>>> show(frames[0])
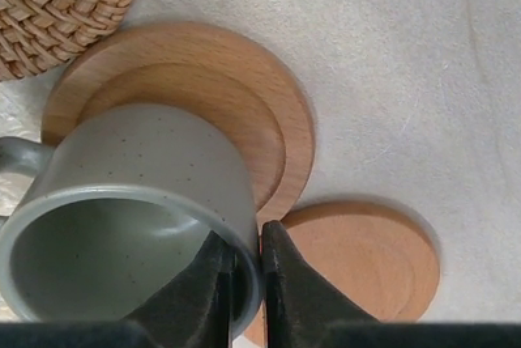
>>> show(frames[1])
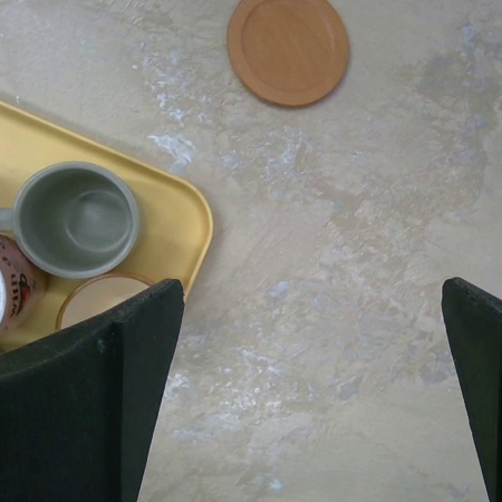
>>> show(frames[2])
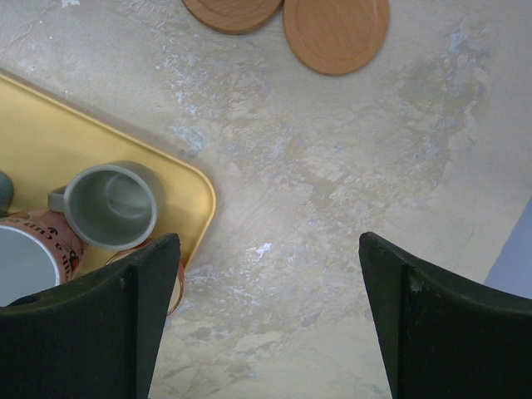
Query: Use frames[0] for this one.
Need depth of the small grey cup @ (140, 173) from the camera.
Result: About 116mm.
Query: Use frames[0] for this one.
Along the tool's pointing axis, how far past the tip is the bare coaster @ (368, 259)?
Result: About 21mm.
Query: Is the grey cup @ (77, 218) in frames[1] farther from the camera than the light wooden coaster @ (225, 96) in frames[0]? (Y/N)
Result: Y.
